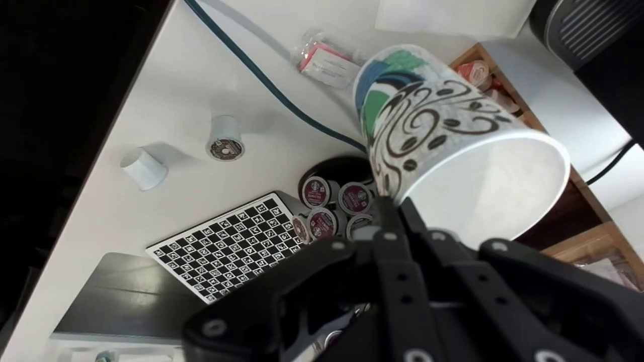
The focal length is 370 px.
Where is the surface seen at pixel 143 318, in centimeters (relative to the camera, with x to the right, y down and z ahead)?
(-50.8, 38.1, 103.6)

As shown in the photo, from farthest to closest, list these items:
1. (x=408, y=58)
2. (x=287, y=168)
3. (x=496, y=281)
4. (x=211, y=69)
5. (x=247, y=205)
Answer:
(x=247, y=205) > (x=287, y=168) > (x=211, y=69) > (x=408, y=58) > (x=496, y=281)

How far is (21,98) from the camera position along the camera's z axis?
1.39 metres

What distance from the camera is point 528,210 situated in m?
0.19

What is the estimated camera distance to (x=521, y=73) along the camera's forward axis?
1.702ft

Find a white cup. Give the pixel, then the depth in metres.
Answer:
(422,121), 0.162 metres

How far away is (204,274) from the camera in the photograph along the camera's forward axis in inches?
30.58

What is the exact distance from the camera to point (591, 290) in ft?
0.32

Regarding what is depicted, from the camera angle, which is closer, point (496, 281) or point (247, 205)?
point (496, 281)

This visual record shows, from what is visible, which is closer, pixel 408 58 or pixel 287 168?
pixel 408 58

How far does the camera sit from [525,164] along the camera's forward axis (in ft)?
0.59

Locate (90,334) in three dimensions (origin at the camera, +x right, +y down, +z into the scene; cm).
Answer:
(-68.7, 44.5, 108.1)

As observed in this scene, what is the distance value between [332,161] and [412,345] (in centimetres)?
53.3

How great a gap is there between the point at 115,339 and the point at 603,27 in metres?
1.38

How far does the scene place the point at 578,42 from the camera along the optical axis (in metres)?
0.44

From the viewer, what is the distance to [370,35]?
17.17 inches

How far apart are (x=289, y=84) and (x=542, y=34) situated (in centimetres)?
31.0

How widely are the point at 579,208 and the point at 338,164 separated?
0.33 metres
